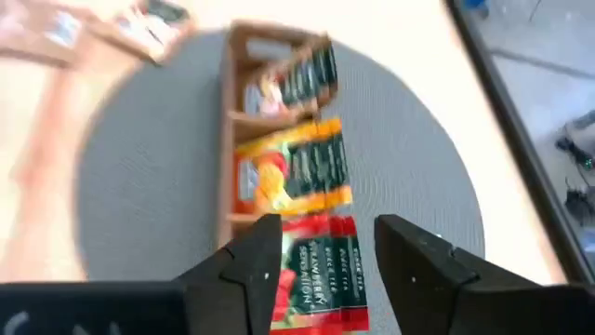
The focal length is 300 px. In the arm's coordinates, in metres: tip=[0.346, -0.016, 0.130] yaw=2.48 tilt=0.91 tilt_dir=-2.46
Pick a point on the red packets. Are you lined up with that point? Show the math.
Red packets: at (320, 278)
Going straight down, the gripper lands at: (260, 280)
Error right in the picture ≈ 0.024 m
Error up in the picture ≈ -0.008 m
Picture right, in the arm's axes = (cos(yaw), sin(yaw)) = (cos(2.48), sin(2.48)) = (-0.789, 0.614)
Picture up, in the arm's axes = (-sin(yaw), cos(yaw)) = (-0.614, -0.789)
Move = error right × picture right + error up × picture up = 0.024 × (-0.789, 0.614) + (-0.008) × (-0.614, -0.789) = (-0.014, 0.021) m
Target = tip + move = (0.346, -0.016) + (-0.014, 0.021) = (0.332, 0.005) m
Distance to move = √((-0.014)² + 0.021²) = 0.025 m
Lined up (within 0.02 m)? 0.025 ≥ 0.02, so no
